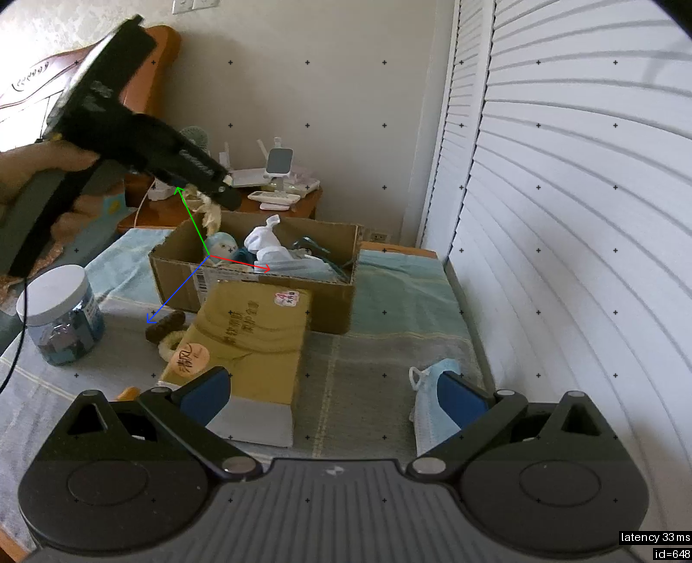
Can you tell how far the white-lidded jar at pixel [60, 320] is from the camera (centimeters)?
23.2 centimetres
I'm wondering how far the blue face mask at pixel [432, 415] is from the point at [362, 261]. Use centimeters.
27.5 centimetres
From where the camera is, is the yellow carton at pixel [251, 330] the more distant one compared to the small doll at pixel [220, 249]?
no
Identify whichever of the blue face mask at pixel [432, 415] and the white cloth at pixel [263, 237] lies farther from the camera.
the white cloth
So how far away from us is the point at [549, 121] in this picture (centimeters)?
21.5 centimetres
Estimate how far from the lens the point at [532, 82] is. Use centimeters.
23.5 centimetres
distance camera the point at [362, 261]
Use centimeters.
45.8 centimetres
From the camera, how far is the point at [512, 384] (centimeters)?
26.2 centimetres
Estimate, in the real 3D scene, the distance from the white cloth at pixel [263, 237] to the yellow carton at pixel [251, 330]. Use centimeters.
16.4 centimetres
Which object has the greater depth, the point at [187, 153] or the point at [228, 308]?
the point at [228, 308]
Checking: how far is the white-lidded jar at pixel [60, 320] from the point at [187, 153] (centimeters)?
21.8 centimetres
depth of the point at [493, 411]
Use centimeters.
7.6 centimetres
